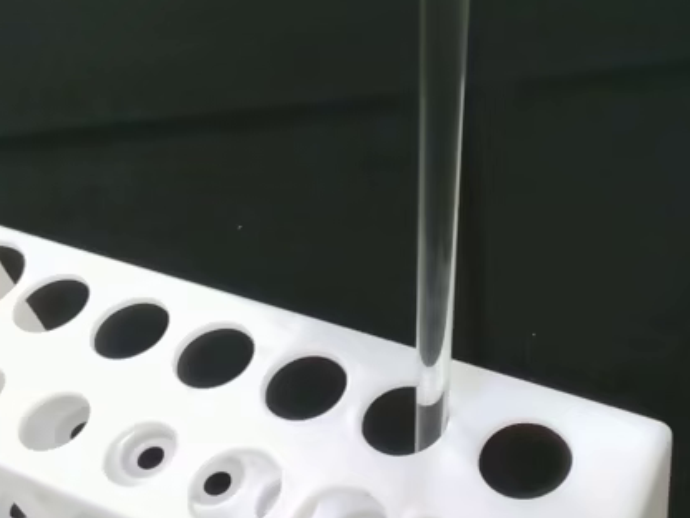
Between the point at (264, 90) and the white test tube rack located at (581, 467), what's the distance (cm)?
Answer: 32
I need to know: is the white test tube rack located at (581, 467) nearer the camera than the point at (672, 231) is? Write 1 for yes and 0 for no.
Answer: 1
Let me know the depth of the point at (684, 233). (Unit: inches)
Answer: 15
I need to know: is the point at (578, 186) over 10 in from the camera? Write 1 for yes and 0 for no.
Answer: 1
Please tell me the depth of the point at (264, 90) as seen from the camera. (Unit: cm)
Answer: 50
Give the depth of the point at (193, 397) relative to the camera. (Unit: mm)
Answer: 263
